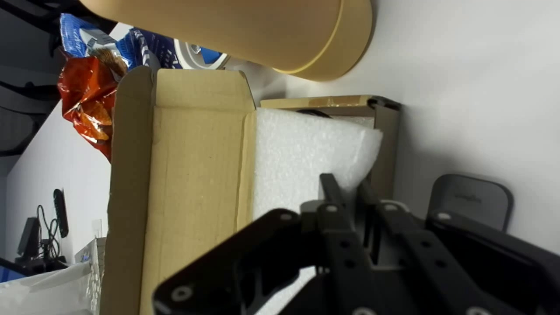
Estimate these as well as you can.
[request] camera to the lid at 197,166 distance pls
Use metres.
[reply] 0.331 metres or so.
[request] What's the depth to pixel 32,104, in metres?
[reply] Roughly 2.018 metres from the viewpoint.
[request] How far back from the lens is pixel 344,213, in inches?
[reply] I'd say 4.9 inches.
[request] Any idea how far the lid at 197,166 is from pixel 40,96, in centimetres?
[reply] It comes to 215.7 centimetres.
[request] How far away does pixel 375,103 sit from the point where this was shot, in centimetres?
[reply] Estimated at 22.8 centimetres.
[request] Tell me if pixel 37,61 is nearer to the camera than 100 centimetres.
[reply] Nope.
